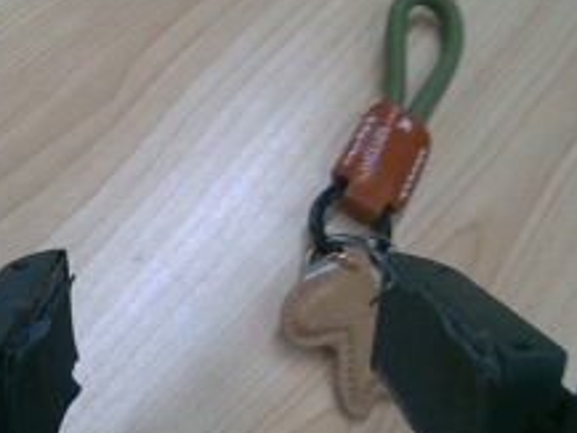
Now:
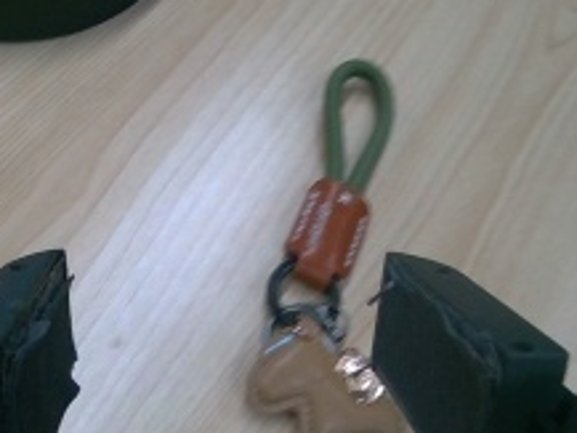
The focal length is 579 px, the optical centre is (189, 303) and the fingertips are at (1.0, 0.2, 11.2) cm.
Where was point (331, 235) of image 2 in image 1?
[388, 162]
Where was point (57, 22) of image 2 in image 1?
out of view
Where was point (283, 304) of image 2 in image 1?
[328, 231]
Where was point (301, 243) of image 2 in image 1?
[354, 166]
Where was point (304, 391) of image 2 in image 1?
[346, 326]
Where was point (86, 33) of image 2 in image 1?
out of view
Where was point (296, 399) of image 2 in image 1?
[336, 335]
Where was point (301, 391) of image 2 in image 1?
[343, 326]
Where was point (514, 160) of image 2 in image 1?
out of view
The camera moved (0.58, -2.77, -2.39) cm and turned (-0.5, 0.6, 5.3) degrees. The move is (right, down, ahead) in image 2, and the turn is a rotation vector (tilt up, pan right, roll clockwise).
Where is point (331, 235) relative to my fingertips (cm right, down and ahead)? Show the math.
Match in image 1: (388, 162)
Lens distortion: small
Corrected for the turn = (388, 162) rotated by (0.5, -0.6, -5.3) degrees = (368, 140)
Shift in y = 140 - 235 = -95 px
Pixels from centre = 140 - 303 = -163 px
Depth = (focal length * move down - pixels from centre * move ahead) / shift = (579 * (-2.77) - (-163) * (-2.39)) / (-95) = (-1603.83 - 389.57) / (-95) = -1993.4 / (-95) = 21.0 cm
Right of the camera = (x - centre x) * depth / focal length = (331 - 189) * 21.0 / 579 = 5.2 cm
Down from the camera = (y - centre y) * depth / focal length = (235 - 303) * 21.0 / 579 = -2.5 cm
Offset = (right, down, depth) - fingertips = (5.2, -2.5, 21.0) - (1.0, 0.2, 11.2) = (4.2, -2.7, 9.8) cm
Between the fingers? no
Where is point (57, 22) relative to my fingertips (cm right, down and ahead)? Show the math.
Match in image 1: out of view, so can't triangulate
Estimated depth: about 24.4 cm
Right of the camera = (x - centre x) * depth / focal length = (57 - 189) * 24.4 / 579 = -5.6 cm
Down from the camera = (y - centre y) * depth / focal length = (22 - 303) * 24.4 / 579 = -11.8 cm
Offset = (right, down, depth) - fingertips = (-5.6, -11.8, 24.4) - (1.0, 0.2, 11.2) = (-6.6, -12.0, 13.2) cm
Between the fingers? no
